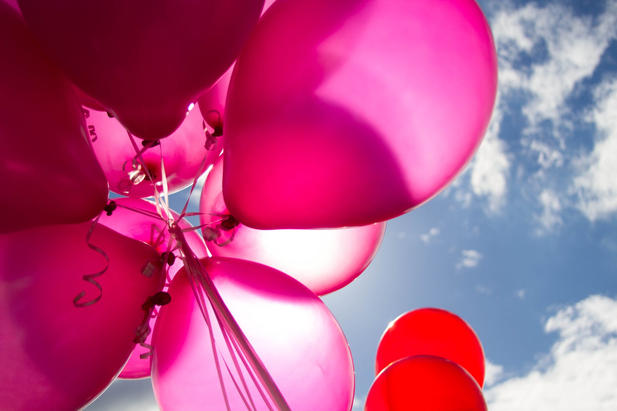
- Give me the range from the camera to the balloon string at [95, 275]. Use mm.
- Roughly 704 mm.
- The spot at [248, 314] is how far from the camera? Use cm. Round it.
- Looks like 79 cm.
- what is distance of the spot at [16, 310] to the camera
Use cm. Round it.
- Roughly 70 cm.
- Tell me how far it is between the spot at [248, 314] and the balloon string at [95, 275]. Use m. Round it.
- Just about 0.21 m.
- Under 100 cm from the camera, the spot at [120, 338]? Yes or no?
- yes
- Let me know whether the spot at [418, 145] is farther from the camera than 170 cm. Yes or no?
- no
